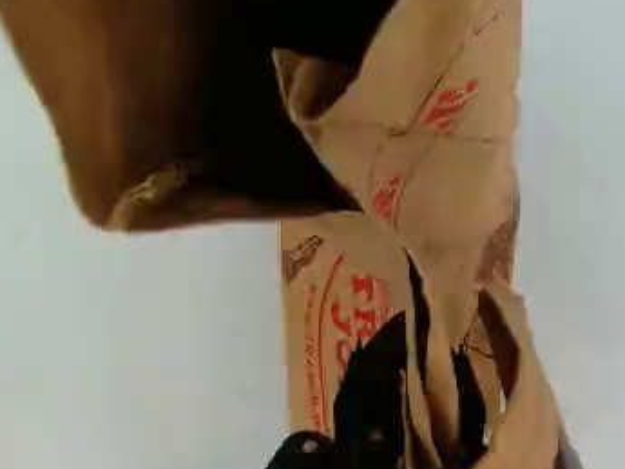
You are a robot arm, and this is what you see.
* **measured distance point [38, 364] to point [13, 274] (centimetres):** 9.0
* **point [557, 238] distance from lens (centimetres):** 37.0
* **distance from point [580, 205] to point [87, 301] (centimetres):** 46.7
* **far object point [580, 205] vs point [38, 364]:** point [38, 364]
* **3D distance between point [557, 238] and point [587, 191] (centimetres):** 5.1
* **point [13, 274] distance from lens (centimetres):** 46.1
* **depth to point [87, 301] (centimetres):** 45.3
